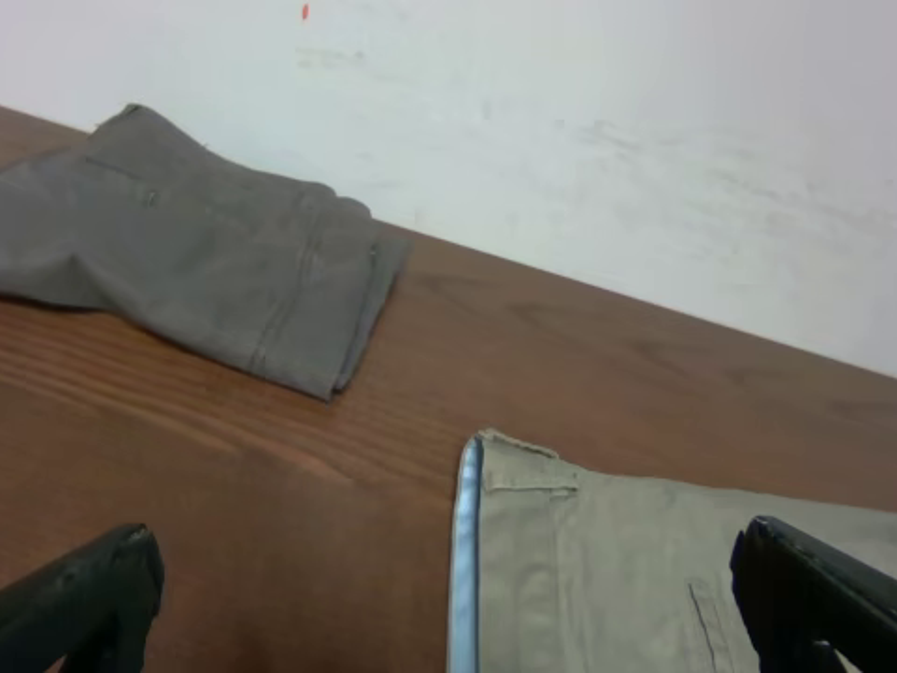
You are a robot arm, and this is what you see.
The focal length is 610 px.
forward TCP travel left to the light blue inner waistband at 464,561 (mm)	142
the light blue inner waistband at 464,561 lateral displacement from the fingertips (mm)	right by 7
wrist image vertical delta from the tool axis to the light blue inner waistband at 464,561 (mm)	down by 151
